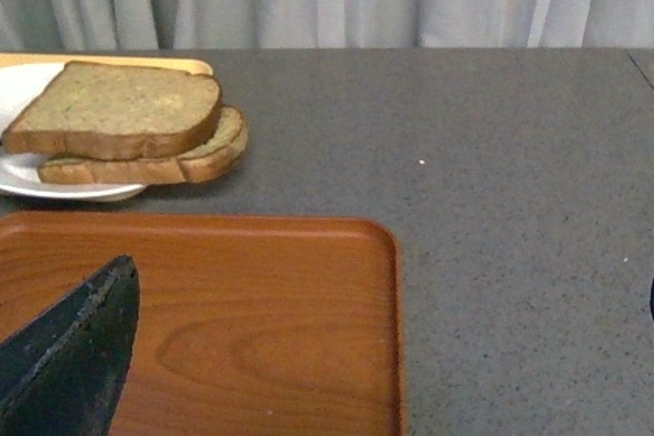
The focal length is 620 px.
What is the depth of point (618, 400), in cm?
33.6
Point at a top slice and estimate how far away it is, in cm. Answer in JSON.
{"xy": [106, 112], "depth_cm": 46.7}
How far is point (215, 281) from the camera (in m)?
0.411
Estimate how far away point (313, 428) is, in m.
0.323
